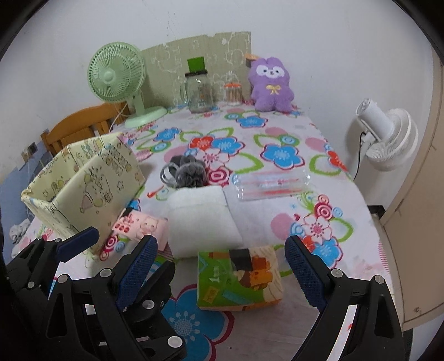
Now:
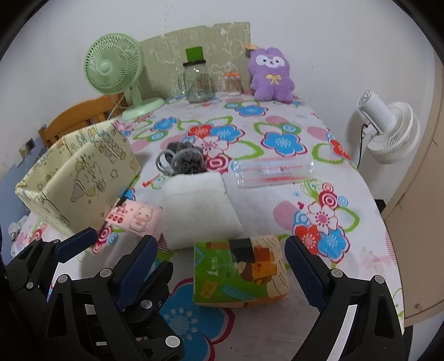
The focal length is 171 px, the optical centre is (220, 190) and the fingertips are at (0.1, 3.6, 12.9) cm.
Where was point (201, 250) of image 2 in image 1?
[204, 259]
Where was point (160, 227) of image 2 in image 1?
[165, 237]
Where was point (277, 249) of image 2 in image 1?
[273, 259]
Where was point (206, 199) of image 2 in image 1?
[208, 212]
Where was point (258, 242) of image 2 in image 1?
[256, 252]
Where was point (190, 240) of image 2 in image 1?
[194, 250]
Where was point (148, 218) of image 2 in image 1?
[154, 229]
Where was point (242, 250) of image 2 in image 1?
[241, 259]
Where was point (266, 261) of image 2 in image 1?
[263, 269]
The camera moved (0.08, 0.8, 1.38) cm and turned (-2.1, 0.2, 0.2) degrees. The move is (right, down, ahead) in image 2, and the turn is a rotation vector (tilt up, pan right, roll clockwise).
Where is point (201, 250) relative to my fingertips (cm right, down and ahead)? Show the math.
Same point in image 1: (204, 259)
Lens distortion: small
Corrected for the turn = (204, 259) rotated by (2.1, -0.2, -0.2) degrees = (204, 252)
Parallax in x = 204 - 201 = 3 px, too small to triangulate
Estimated depth ≈ 13.3 cm
Right of the camera ≈ -1.6 cm
Down from the camera ≈ 4.9 cm
Offset = (right, down, depth) - fingertips = (-1.6, 4.9, 13.3) - (0.1, 3.6, 12.9) = (-1.7, 1.3, 0.4) cm
Between the fingers? maybe
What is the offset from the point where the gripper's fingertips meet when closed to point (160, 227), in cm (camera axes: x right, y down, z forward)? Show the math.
Same point in image 1: (165, 237)
Lens distortion: small
Corrected for the turn = (165, 237) rotated by (2.1, -0.2, -0.2) degrees = (165, 231)
Parallax in x = 165 - 160 = 5 px, too small to triangulate
Estimated depth ≈ 17.6 cm
Right of the camera ≈ -6.6 cm
Down from the camera ≈ 4.0 cm
Offset = (right, down, depth) - fingertips = (-6.6, 4.0, 17.6) - (0.1, 3.6, 12.9) = (-6.7, 0.4, 4.7) cm
Between the fingers? no
